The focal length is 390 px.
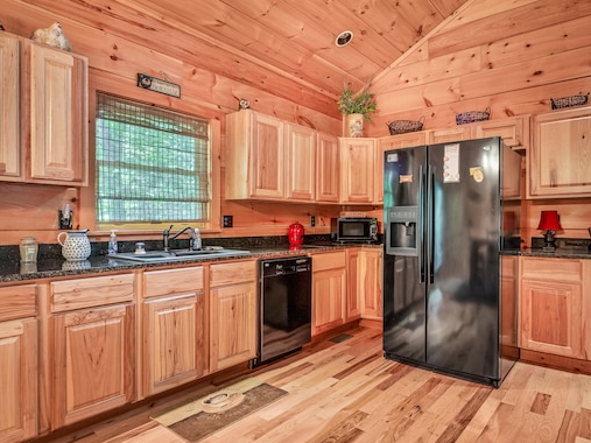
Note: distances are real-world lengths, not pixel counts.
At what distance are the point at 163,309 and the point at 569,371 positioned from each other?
3.10m

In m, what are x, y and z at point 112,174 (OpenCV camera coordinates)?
(-1.29, -0.33, 2.84)

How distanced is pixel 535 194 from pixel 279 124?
7.73 feet

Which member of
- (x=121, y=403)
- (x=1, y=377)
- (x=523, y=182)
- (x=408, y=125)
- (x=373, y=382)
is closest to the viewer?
(x=1, y=377)

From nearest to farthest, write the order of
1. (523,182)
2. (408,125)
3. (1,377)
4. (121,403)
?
(1,377) < (121,403) < (523,182) < (408,125)

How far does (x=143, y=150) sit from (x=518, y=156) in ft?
9.98

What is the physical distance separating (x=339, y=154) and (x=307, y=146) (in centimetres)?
58

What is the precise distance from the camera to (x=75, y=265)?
2216 mm

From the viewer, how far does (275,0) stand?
3255 millimetres

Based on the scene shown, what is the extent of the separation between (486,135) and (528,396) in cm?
225

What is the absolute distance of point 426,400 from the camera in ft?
8.18

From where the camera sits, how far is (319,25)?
145 inches

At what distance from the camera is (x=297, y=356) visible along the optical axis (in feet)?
11.0

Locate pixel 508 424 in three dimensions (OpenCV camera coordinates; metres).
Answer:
(1.24, 1.18, 2.16)

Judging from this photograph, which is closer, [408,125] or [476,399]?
[476,399]

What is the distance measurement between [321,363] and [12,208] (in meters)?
2.39

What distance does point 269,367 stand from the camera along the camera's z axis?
3.10m

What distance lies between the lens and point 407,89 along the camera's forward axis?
4505 millimetres

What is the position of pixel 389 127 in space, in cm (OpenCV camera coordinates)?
(107, -105, 435)

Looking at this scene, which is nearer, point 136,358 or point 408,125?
point 136,358

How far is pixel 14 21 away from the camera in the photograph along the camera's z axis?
238 cm

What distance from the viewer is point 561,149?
3.15 m

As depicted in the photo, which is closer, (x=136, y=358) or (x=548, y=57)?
(x=136, y=358)
